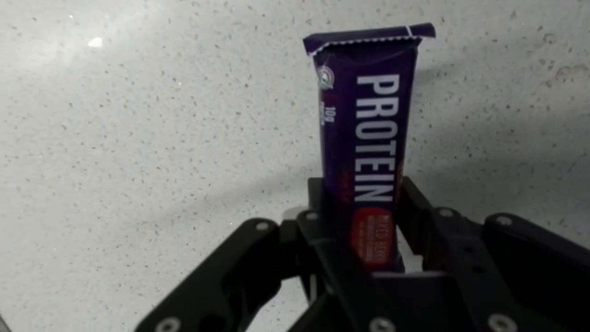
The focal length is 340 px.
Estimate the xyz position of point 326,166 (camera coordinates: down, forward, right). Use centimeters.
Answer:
(0.2, 14.0, 1.2)

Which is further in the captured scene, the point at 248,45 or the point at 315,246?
the point at 248,45

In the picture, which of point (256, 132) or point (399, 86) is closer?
point (399, 86)

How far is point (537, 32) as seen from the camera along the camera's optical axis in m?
0.187

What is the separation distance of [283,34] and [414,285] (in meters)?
0.169

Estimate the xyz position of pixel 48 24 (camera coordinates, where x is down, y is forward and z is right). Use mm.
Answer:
(-96, 235, -174)

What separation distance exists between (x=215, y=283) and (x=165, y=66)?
0.183 m

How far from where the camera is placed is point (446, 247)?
99mm

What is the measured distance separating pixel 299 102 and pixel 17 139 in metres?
0.233

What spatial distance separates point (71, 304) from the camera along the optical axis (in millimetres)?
321

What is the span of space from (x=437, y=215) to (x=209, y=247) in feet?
0.658

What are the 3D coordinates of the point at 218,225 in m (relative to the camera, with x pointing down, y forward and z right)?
(0.050, 0.264, -0.062)

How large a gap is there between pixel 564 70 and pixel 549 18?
31mm

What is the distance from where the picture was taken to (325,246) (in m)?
0.100

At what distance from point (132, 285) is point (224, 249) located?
0.244 meters

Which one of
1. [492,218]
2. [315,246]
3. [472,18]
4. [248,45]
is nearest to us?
[315,246]

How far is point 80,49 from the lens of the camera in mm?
237

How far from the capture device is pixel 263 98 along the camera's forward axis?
226mm

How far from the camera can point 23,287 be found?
32.5cm

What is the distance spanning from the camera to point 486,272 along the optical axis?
0.087 metres

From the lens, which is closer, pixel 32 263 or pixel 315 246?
pixel 315 246

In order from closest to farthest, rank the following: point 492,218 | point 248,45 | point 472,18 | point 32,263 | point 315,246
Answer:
1. point 315,246
2. point 492,218
3. point 472,18
4. point 248,45
5. point 32,263

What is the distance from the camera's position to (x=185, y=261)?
0.281 meters
